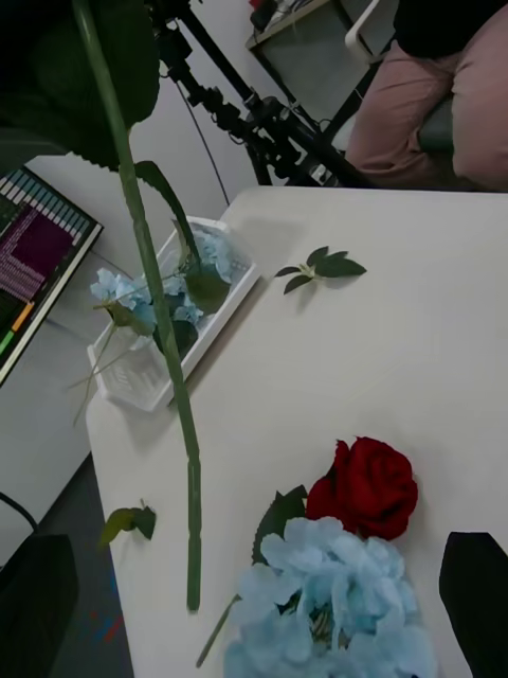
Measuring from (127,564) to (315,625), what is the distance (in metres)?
0.424

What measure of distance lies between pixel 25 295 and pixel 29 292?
0.70 inches

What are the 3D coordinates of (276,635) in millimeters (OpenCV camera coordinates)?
(19, 203, 284)

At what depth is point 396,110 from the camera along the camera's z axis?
3.341ft

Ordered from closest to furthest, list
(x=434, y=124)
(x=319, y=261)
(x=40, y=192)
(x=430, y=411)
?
(x=430, y=411)
(x=319, y=261)
(x=434, y=124)
(x=40, y=192)

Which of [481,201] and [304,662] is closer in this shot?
[304,662]

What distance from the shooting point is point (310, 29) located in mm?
2119

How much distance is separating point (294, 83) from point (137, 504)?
8.085ft

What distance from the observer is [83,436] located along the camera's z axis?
8.954ft

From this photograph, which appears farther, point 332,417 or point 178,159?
point 178,159

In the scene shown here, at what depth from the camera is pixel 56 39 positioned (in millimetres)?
144

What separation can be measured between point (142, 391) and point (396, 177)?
858 mm

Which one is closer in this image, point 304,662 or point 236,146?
point 304,662

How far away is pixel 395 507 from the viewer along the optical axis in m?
0.351

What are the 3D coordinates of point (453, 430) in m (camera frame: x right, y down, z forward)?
(0.189, 0.083, 0.382)

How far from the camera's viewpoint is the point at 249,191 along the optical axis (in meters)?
1.047

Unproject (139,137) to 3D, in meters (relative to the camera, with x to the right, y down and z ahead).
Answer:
(-0.586, -1.089, 2.214)

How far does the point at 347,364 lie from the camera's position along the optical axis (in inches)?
20.33

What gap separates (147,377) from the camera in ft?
2.871

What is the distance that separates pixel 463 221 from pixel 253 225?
505 mm

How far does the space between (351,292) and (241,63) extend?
2.196m

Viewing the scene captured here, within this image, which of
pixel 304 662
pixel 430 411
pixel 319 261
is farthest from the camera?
pixel 319 261

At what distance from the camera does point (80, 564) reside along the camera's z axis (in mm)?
2272
